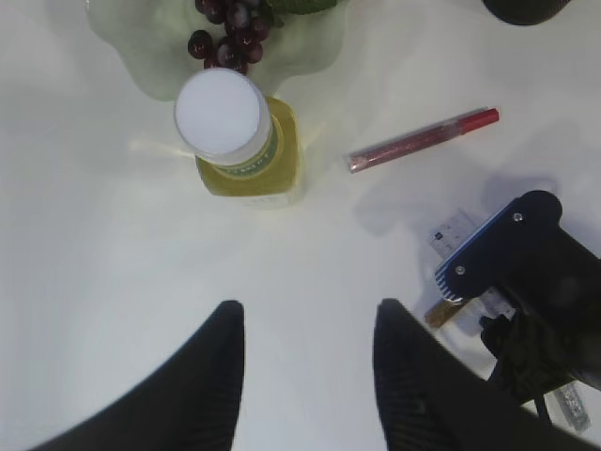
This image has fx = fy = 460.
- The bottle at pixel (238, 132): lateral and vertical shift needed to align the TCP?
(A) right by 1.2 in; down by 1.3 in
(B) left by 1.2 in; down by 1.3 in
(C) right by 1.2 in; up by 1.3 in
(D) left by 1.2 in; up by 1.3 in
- (D) left by 1.2 in; up by 1.3 in
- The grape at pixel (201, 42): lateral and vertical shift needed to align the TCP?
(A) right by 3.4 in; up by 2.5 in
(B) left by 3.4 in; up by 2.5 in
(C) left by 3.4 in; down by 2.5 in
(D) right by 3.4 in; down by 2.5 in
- (B) left by 3.4 in; up by 2.5 in
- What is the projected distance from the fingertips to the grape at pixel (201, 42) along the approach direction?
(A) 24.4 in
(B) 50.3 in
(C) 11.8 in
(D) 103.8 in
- (C) 11.8 in
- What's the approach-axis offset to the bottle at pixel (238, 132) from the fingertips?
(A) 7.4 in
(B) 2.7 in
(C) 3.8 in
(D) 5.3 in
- (C) 3.8 in
